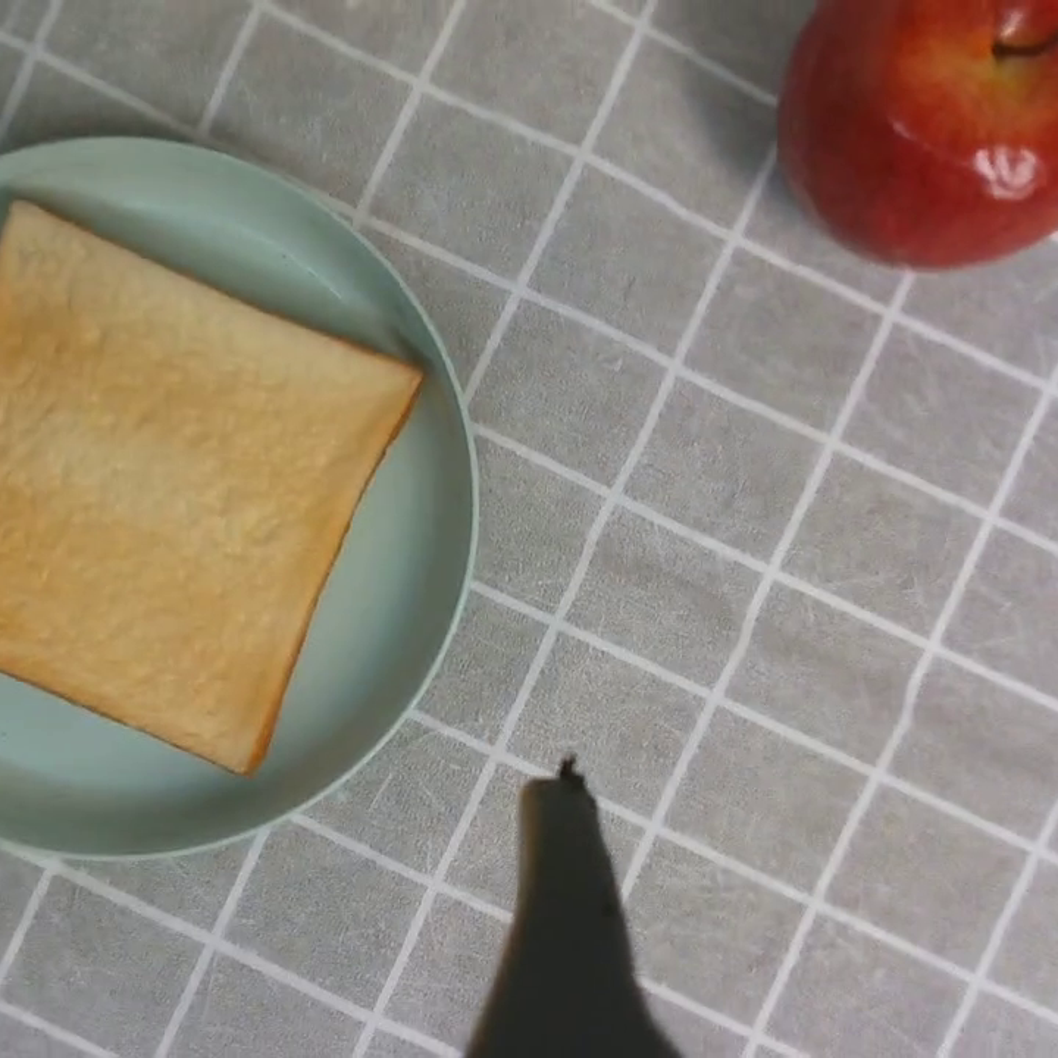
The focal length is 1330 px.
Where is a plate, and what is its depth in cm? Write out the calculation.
Pixel: (15, 761)
Endpoints: (116, 140), (116, 855)
Span in the image = 855 - 140 = 715 px
Physical span ~ 18.9 cm
Distance = focal length * physical span / span in the image = 1330 * 18.9 / 715 = 35.2 cm
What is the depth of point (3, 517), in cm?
33.0
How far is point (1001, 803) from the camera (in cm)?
36.7
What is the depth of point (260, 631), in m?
0.340
